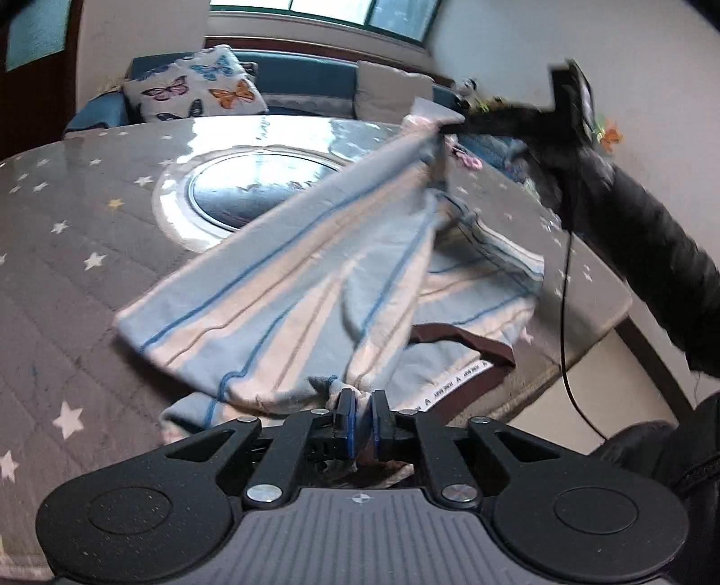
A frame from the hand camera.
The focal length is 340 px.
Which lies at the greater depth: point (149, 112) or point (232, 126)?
Point (149, 112) lies farther out.
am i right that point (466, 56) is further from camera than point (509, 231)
yes
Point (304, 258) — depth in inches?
Point (304, 258) sits about 10.5 inches away.
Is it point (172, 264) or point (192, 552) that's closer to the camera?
Point (192, 552), I think.
